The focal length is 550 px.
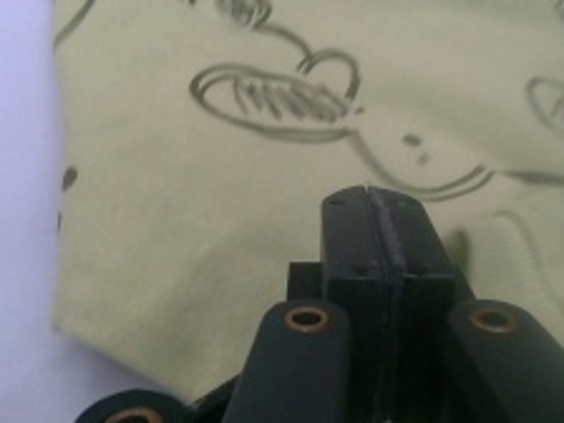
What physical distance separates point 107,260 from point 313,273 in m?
0.05

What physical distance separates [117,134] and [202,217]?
0.03 metres

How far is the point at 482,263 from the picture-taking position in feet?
0.38

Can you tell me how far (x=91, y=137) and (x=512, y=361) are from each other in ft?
0.37

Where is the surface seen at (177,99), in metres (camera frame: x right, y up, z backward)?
(-0.028, 0.030, -0.149)

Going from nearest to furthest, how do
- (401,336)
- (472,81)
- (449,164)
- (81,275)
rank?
(401,336), (81,275), (449,164), (472,81)

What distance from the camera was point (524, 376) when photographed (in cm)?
6.2

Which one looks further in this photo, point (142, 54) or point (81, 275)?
point (142, 54)

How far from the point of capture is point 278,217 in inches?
5.13

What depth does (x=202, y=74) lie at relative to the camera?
157 mm

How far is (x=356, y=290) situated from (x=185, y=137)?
76 mm

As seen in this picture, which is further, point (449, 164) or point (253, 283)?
point (449, 164)

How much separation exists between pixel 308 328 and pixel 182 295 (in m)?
0.03

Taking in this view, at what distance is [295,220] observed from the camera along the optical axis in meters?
0.13

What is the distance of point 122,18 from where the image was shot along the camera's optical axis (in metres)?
0.17

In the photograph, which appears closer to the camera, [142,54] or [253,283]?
[253,283]

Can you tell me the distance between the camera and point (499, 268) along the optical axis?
113 mm

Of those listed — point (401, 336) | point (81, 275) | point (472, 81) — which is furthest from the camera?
point (472, 81)

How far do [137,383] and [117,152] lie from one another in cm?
5.6

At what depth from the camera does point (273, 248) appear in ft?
0.39

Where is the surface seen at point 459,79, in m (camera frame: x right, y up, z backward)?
(0.058, 0.043, -0.176)

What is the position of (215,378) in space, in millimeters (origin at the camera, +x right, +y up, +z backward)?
(-11, -28, -90)

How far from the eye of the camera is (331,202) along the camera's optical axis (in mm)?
110
